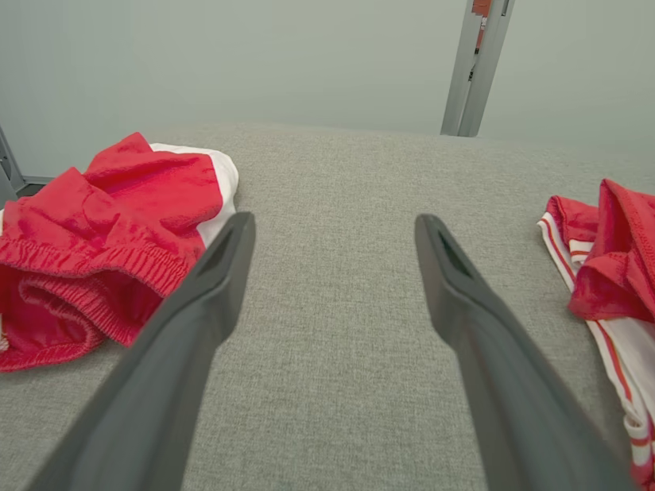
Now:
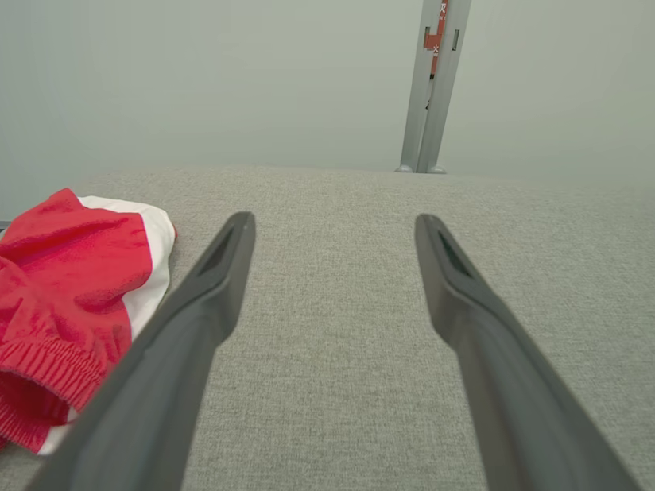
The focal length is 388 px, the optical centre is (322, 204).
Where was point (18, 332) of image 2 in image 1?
[119, 240]
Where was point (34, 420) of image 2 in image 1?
[128, 322]
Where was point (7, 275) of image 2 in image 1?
[99, 198]
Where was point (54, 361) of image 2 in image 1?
[154, 263]
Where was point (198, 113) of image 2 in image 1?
[243, 76]
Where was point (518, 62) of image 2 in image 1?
[572, 29]
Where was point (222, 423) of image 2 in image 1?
[292, 337]
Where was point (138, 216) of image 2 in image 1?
[207, 157]
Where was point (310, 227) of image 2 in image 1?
[362, 178]
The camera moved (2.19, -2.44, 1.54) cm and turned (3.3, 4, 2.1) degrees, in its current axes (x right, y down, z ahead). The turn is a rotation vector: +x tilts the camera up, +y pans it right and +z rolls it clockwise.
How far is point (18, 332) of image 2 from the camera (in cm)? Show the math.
Same point in image 1: (119, 240)
Lens distortion: too large to triangulate
Estimated depth ≈ 16.9 cm
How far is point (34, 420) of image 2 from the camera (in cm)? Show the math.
Same point in image 1: (128, 322)
Lens distortion: too large to triangulate
Estimated depth ≈ 17.7 cm
